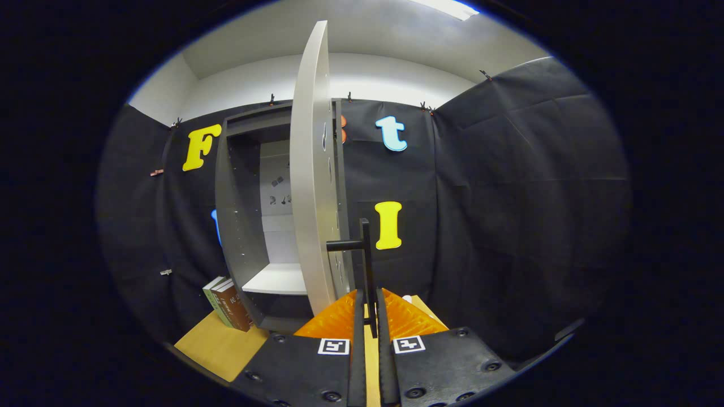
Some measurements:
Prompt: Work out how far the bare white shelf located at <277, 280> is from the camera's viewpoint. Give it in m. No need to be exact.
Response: 0.33 meters.

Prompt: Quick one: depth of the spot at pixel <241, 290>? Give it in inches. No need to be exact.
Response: 11 inches.

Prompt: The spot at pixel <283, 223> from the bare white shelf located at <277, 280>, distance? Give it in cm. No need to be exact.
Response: 17 centimeters.

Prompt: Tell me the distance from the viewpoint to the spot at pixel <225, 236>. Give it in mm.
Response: 269 millimeters.

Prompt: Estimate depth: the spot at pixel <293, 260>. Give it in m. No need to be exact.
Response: 0.43 meters.

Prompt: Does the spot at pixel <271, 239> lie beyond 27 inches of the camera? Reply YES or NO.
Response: NO.

